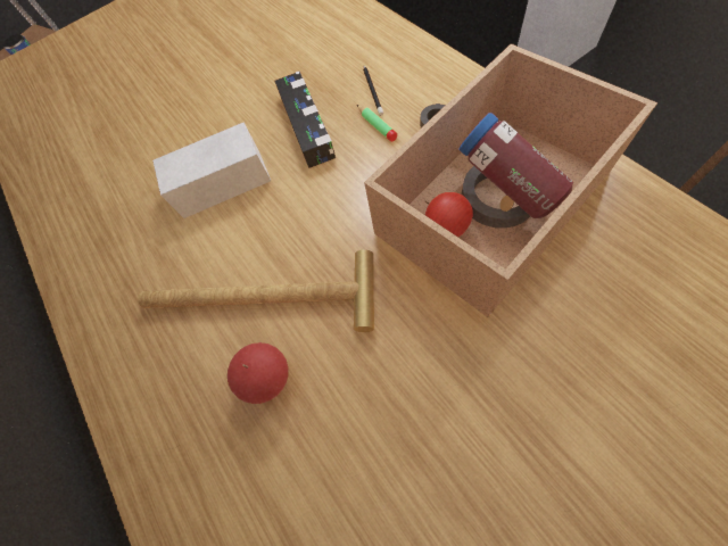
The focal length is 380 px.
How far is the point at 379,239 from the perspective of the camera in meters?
0.557

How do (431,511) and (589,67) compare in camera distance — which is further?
(589,67)

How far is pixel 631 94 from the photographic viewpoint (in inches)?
18.04

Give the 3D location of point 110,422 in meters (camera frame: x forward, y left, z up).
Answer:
(0.491, 0.329, -0.195)

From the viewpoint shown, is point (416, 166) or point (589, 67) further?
point (589, 67)

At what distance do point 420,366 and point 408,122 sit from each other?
416 millimetres

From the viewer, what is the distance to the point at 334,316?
1.685 ft

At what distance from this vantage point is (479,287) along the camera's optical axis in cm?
43.8

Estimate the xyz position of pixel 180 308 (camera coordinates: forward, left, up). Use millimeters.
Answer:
(550, 268, -52)

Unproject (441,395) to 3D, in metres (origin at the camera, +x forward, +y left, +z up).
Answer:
(0.453, -0.094, -0.147)

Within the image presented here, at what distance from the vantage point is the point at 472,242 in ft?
1.742

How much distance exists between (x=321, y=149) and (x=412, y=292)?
27.8 centimetres

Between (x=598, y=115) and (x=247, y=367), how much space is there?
0.550 meters

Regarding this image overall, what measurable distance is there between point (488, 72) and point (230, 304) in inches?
18.64

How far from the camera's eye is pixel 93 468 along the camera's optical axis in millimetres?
507

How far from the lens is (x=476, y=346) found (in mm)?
473

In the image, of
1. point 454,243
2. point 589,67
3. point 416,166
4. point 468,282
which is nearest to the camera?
point 454,243

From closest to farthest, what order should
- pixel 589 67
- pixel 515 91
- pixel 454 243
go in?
1. pixel 454 243
2. pixel 515 91
3. pixel 589 67

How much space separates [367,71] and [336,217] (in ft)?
1.054

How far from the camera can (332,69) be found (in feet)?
2.401

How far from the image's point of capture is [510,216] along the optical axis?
20.23 inches

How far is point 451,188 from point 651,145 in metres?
1.396

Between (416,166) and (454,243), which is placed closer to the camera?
(454,243)
